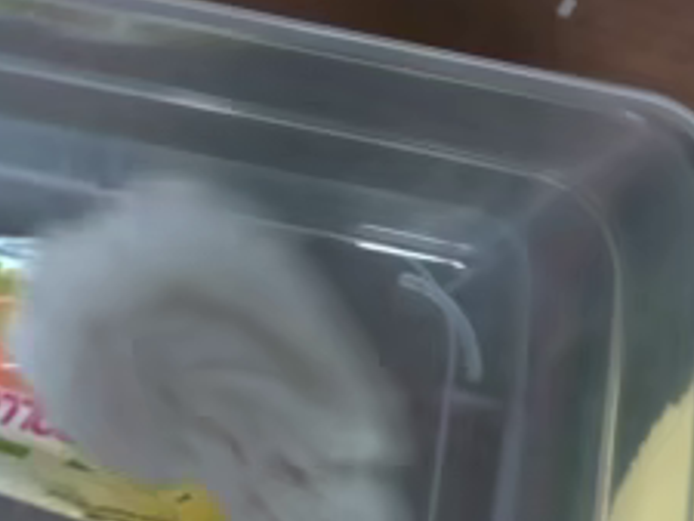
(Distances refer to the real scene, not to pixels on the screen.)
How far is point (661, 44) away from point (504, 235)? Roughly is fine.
~8 cm
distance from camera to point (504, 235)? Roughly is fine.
~26 cm
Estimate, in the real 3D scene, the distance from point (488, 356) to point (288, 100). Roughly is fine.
~8 cm
